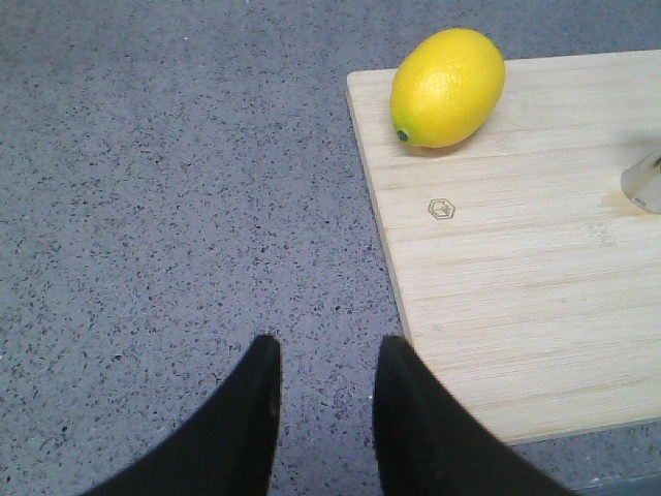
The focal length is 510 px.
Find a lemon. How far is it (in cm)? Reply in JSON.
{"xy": [448, 85], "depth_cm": 31.3}
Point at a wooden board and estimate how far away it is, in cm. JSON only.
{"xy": [527, 286], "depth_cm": 30.1}
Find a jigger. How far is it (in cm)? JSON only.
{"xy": [641, 180], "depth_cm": 33.3}
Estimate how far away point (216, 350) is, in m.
0.291
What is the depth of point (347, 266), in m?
0.325
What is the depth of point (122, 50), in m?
0.434
